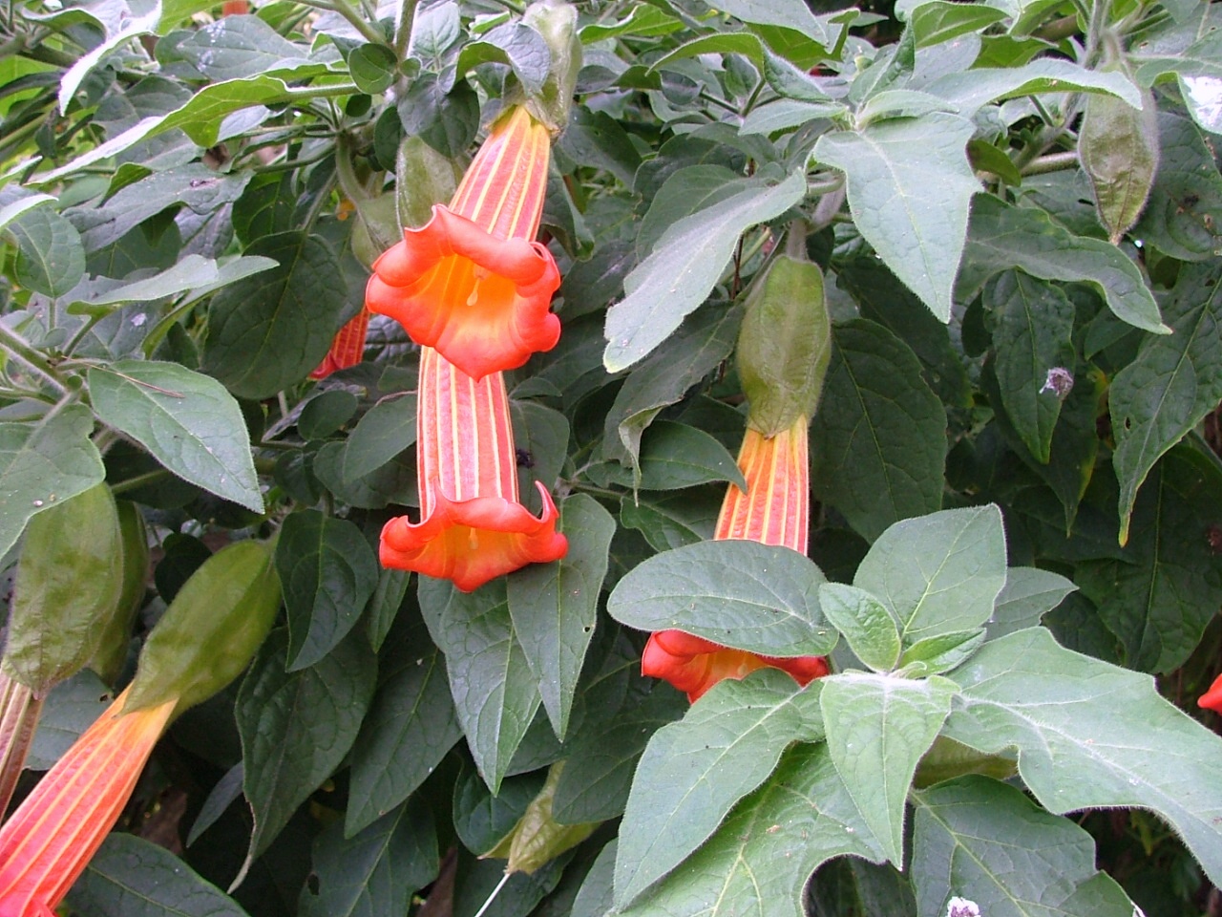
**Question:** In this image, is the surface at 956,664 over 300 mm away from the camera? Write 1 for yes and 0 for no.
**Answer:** 1

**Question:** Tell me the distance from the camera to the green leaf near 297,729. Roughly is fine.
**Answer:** About 664 mm

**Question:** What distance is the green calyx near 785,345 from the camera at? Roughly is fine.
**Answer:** About 625 mm

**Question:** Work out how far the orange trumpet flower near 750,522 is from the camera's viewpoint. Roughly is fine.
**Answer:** About 612 mm

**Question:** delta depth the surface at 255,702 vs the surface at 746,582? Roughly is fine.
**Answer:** About 106 mm

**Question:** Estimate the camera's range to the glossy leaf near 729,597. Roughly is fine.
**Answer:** About 554 mm

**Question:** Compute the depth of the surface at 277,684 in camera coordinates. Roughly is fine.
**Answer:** About 676 mm

